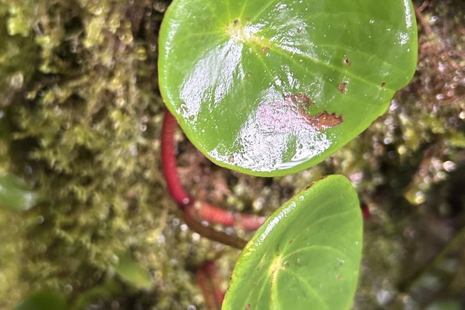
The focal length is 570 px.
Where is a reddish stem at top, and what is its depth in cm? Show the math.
Pixel: (185, 197)
Opposite edges: (161, 135), (248, 230)
Apparent size = √((248 − 161)² + (230 − 135)²) = 129 px
Real size ≈ 2.8 cm
Depth = focal length × real size / apparent size = 570 × 2.8 / 129 = 12.4 cm
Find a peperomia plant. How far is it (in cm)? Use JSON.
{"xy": [268, 116], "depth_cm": 9.0}
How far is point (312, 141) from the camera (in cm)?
9.0
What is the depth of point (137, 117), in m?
0.122
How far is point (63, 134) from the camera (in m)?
0.124
